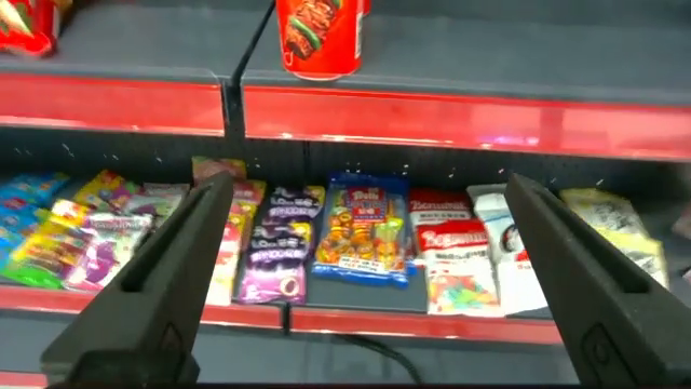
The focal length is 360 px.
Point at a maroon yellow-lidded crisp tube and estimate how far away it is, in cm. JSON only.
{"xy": [320, 23], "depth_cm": 23.9}
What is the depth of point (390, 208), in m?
0.674
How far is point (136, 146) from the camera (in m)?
0.717
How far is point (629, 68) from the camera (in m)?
0.296
